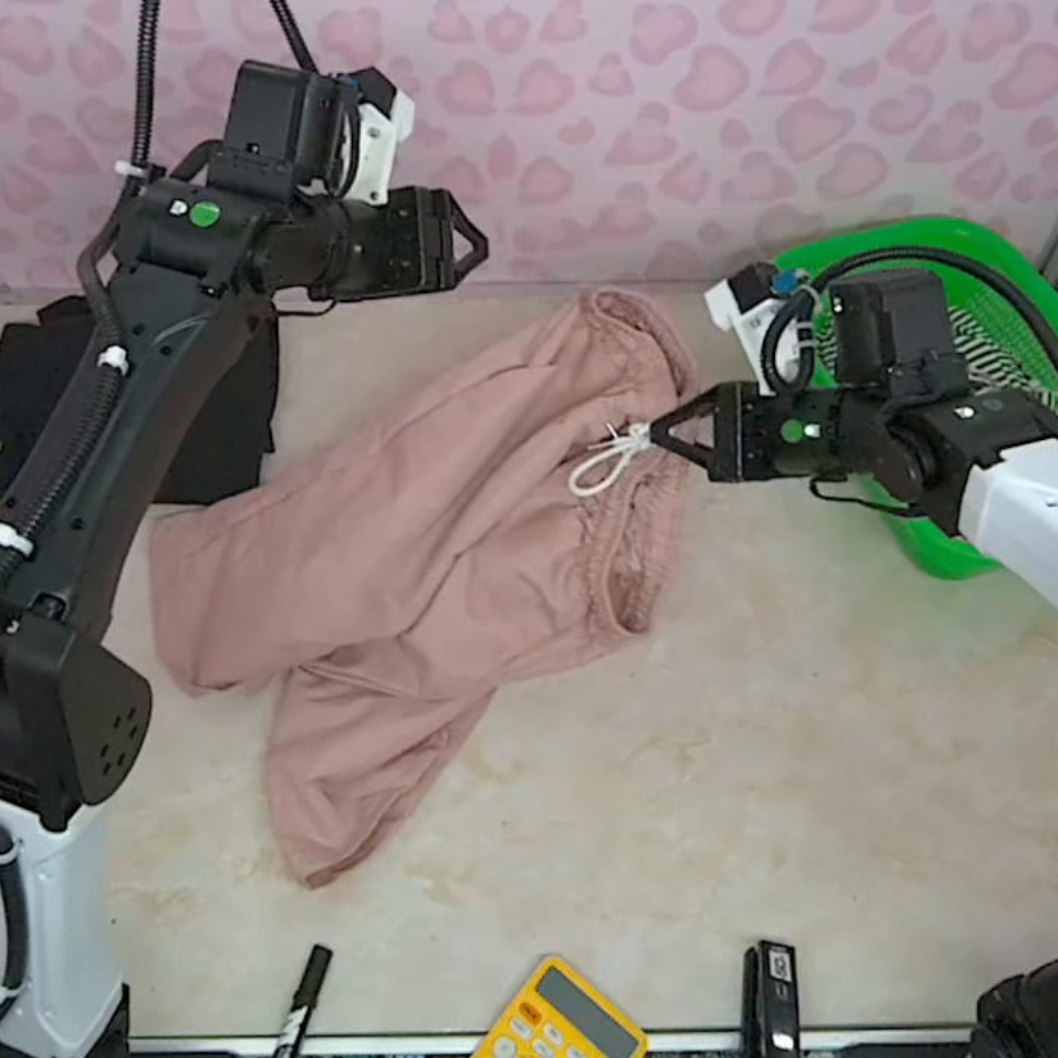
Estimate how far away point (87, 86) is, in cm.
106.0
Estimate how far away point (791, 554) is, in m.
1.026
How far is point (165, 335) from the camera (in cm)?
55.2
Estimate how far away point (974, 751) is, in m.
0.908
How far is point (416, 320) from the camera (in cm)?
121.0
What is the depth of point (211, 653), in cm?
95.2
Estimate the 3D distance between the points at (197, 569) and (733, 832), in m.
0.481
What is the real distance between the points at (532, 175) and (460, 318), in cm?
16.8
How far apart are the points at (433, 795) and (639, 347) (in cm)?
38.2
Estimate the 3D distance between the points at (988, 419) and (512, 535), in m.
0.378
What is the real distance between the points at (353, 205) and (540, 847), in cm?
50.2
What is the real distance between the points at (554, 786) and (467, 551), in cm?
19.9
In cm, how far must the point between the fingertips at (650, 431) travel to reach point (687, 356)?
6.2
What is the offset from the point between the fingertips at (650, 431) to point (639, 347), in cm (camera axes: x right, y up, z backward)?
-0.1, 6.3, -3.9
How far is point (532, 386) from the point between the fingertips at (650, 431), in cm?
10.6
